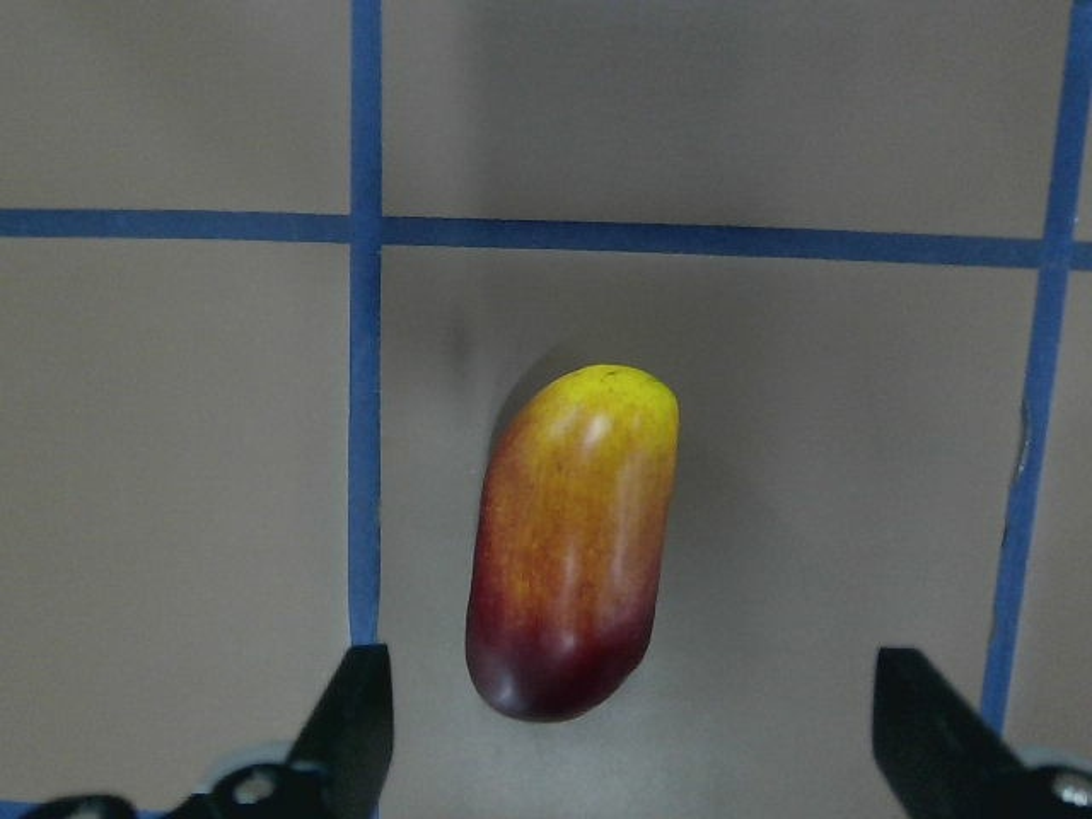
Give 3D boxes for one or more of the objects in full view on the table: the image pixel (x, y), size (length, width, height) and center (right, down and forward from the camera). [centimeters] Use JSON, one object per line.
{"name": "red and yellow mango", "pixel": [577, 492], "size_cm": [11.3, 6.0, 4.4], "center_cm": [0.8, 4.1, 26.6]}

